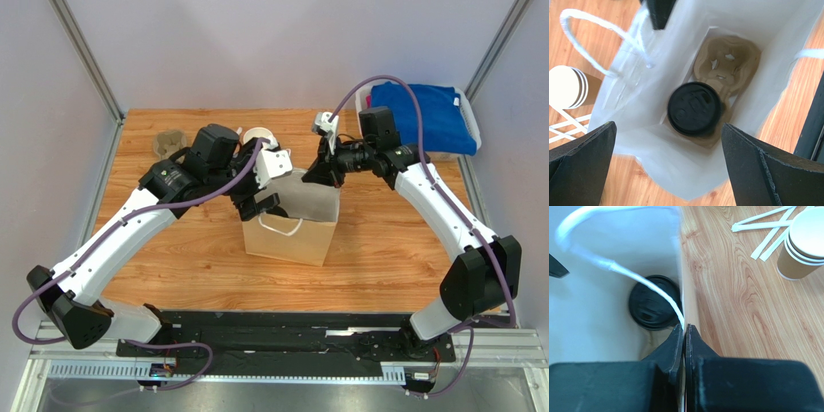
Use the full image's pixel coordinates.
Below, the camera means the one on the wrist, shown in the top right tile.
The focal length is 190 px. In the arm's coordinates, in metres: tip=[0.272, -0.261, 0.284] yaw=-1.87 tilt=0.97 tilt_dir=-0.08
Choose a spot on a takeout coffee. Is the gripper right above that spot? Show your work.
Takeout coffee: at (694, 108)
Spot straight below the gripper: (693, 123)
Error right in the picture ≈ 0.001 m
Error up in the picture ≈ 0.020 m
Picture right, in the arm's axes = (cos(yaw), sin(yaw)) = (cos(-1.87), sin(-1.87)) = (-0.295, -0.956)
Picture up, in the arm's axes = (-sin(yaw), cos(yaw)) = (0.956, -0.295)
Move = error right · picture right + error up · picture up = 0.001 · (-0.295, -0.956) + 0.020 · (0.956, -0.295) = (0.019, -0.007) m
Target = tip + move = (0.272, -0.261) + (0.019, -0.007) = (0.291, -0.268) m
Length of the move = √(0.019² + (-0.007)²) = 0.02025 m
Lined up (within 0.02 m)? 0.02025 ≥ 0.02, so no
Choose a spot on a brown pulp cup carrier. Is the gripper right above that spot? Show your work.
Brown pulp cup carrier: at (727, 60)
Spot straight below the gripper: (693, 123)
Error right in the picture ≈ 0.045 m
Error up in the picture ≈ 0.116 m
Picture right, in the arm's axes = (cos(yaw), sin(yaw)) = (cos(-1.87), sin(-1.87)) = (-0.295, -0.956)
Picture up, in the arm's axes = (-sin(yaw), cos(yaw)) = (0.956, -0.295)
Move = error right · picture right + error up · picture up = 0.045 · (-0.295, -0.956) + 0.116 · (0.956, -0.295) = (0.098, -0.077) m
Target = tip + move = (0.272, -0.261) + (0.098, -0.077) = (0.370, -0.338) m
Length of the move = √(0.098² + (-0.077)²) = 0.125 m
Lined up (within 0.02 m)? 0.125 ≥ 0.02, so no
